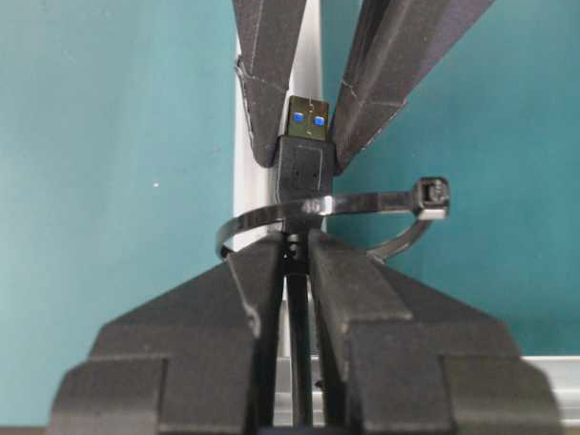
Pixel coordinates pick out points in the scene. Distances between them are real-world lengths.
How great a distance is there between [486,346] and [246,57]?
0.274 ft

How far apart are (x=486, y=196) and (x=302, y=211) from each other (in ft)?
0.330

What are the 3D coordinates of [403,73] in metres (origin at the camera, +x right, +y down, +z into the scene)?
(0.025, -0.031, 0.136)

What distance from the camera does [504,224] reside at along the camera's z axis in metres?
0.230

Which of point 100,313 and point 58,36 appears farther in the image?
point 58,36

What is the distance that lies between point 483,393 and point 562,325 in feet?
0.560

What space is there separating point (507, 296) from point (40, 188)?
0.172 meters

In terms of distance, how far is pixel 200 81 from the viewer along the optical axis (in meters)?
0.242

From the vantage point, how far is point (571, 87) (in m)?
0.252

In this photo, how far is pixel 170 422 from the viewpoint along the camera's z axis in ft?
0.204

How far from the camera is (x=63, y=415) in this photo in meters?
0.064

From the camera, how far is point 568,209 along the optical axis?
0.768 ft

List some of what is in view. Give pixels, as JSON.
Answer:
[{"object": "wire", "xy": [300, 315]}]

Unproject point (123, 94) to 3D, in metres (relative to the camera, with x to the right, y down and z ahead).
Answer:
(-0.064, -0.047, 0.238)

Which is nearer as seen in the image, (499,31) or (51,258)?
(51,258)

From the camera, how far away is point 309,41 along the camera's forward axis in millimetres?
235

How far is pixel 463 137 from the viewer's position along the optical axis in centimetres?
24.1

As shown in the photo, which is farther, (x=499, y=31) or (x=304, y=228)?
(x=499, y=31)
